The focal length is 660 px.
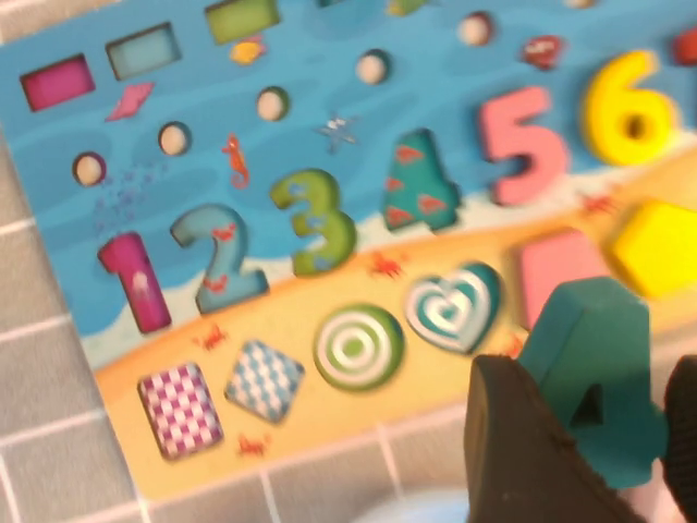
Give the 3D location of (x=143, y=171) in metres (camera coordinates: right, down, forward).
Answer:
(-0.076, -0.035, 0.245)

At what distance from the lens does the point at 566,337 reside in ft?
0.367

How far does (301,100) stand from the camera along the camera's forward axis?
0.795 ft

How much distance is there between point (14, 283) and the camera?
0.891 ft

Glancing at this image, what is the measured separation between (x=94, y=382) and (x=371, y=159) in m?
0.144

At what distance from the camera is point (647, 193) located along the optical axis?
0.255 m

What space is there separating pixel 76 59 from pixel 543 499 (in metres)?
0.238

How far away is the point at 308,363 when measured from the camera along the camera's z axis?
26.0 cm

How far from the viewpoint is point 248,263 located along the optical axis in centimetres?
24.7

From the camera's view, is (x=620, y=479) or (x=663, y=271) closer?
(x=620, y=479)

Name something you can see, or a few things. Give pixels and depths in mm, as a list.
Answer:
- board (327, 65): 241 mm

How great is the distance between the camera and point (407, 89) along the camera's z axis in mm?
244

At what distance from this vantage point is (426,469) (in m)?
0.261

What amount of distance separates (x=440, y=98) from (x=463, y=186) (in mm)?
34

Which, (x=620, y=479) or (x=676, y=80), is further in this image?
(x=676, y=80)

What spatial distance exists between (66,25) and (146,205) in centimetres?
7.3

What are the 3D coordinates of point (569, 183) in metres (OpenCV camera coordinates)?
(0.085, -0.033, 0.258)
